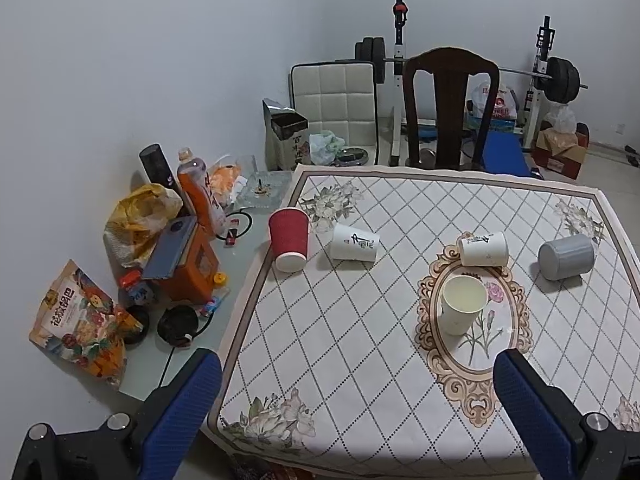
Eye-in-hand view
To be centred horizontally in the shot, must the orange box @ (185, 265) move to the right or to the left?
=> right
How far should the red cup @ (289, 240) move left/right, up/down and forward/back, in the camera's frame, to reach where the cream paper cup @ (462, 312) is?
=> right by 29.0 cm, then down by 11.5 cm, then back by 16.1 cm
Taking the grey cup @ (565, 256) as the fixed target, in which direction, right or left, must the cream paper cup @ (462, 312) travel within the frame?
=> right
